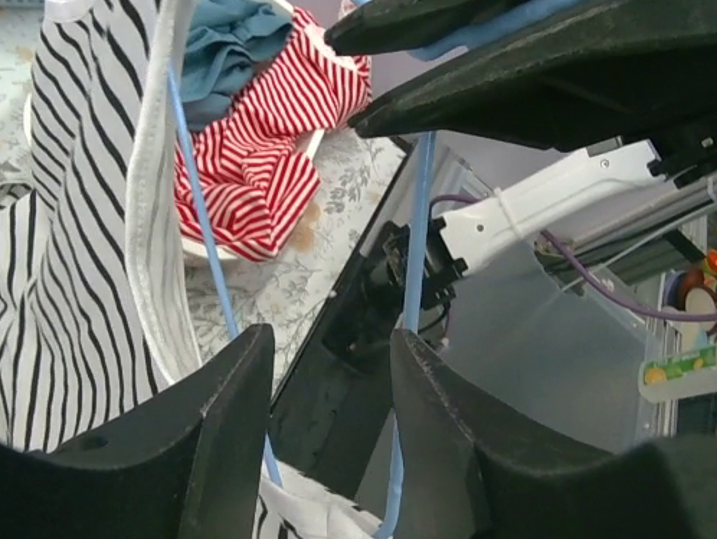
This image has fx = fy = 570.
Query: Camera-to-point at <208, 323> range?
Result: roughly 56 cm
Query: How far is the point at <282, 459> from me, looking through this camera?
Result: roughly 55 cm
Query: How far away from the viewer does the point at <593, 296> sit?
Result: roughly 92 cm
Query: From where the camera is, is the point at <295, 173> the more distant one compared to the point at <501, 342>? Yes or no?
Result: no
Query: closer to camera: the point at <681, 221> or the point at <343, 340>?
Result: the point at <343, 340>
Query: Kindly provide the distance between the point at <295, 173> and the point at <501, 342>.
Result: roughly 38 cm
